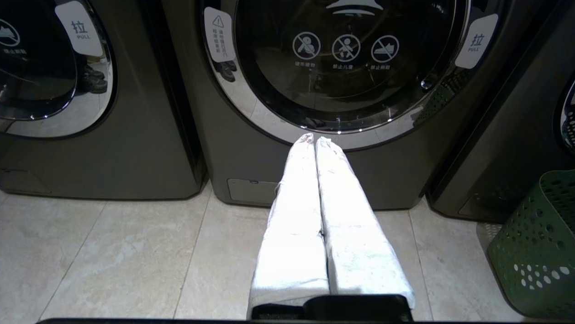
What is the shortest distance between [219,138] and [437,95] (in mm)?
497

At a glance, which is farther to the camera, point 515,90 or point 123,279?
point 123,279

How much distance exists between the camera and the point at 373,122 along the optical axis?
0.68m

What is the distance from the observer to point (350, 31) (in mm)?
537

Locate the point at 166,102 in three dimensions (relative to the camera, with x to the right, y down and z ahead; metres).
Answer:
(-0.282, -0.138, 0.699)

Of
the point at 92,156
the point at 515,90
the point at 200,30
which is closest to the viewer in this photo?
the point at 200,30

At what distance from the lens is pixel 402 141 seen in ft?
2.39

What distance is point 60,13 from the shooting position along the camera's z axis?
0.53 meters

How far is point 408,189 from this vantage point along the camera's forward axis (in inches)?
34.51

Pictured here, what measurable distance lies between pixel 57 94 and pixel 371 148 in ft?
2.38

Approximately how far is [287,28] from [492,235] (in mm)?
867

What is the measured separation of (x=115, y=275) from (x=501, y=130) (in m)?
1.05

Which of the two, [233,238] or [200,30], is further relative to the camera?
[233,238]

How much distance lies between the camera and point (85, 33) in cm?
55.2

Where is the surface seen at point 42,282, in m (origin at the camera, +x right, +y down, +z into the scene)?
(-0.670, 0.330, 0.814)

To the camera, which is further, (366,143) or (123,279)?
(123,279)

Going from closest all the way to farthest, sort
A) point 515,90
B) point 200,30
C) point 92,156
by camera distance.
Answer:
point 200,30 < point 515,90 < point 92,156

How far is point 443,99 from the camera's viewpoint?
63.1 cm

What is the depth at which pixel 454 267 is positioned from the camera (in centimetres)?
84.9

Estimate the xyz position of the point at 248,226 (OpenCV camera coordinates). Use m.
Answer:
(-0.123, 0.198, 0.935)

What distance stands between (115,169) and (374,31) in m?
0.75

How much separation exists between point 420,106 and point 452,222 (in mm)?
494

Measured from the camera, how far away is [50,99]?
67.0cm
